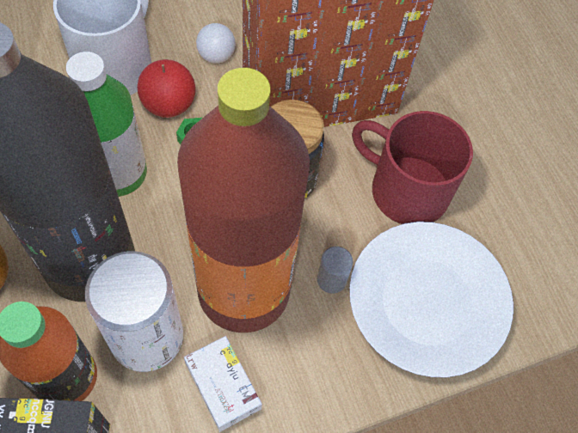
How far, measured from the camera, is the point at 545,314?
2.286 feet

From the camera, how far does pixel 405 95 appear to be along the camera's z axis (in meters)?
0.807

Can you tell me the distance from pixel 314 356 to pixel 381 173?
186 mm

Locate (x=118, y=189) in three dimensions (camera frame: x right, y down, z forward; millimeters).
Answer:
(-168, -27, 717)

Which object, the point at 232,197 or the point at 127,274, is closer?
the point at 232,197

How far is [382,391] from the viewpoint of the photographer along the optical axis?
65.4cm

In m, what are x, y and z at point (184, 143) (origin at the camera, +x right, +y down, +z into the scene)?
(-0.069, -0.049, 0.481)

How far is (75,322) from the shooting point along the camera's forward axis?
2.191 ft

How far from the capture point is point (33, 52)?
80.5 centimetres

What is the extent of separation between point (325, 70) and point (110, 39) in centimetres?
20.9

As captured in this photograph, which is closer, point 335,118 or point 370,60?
point 370,60

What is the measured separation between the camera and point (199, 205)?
1.540ft

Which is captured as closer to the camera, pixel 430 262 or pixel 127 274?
pixel 127 274

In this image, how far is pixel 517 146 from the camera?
2.572ft

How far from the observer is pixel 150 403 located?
25.13 inches

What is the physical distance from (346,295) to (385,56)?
232mm

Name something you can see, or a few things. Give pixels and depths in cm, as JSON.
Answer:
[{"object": "mug", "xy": [421, 158], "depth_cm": 76.2}, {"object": "ball", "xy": [215, 43], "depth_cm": 77.7}, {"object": "bottle", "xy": [243, 204], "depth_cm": 45.9}]

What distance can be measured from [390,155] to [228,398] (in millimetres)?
261
